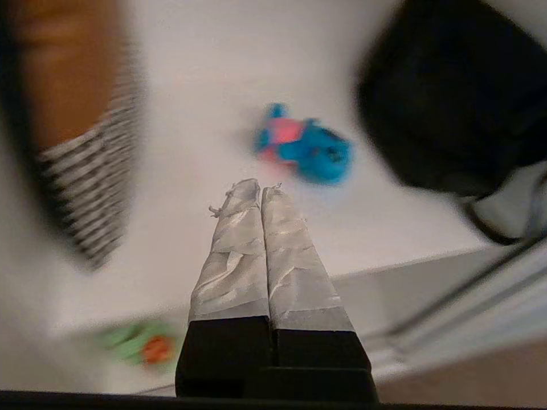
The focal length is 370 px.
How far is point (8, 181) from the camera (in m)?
0.390
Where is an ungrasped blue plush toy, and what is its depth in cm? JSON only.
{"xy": [296, 141], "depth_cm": 60.1}
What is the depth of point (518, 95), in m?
0.532
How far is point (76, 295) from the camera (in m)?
0.480
